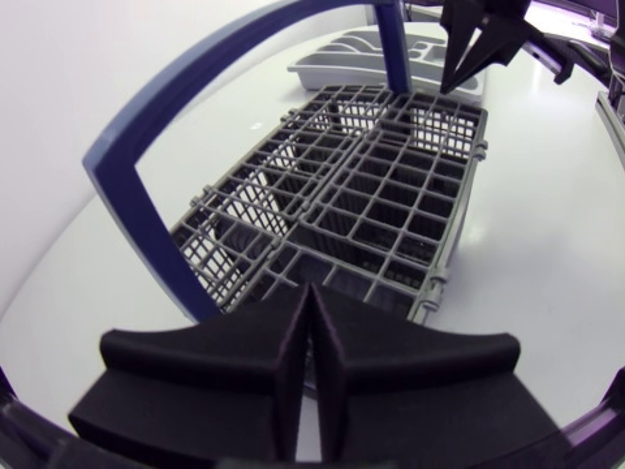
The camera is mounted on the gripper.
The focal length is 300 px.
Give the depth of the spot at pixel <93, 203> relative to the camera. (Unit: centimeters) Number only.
46.4
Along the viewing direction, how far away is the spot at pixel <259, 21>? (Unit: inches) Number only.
3.0
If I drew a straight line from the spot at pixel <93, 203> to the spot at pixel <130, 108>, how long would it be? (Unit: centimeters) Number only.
55.9
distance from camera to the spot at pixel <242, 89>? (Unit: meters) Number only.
0.631
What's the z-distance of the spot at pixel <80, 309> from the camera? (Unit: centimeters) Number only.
30.1
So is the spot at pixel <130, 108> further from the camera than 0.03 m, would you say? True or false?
True.
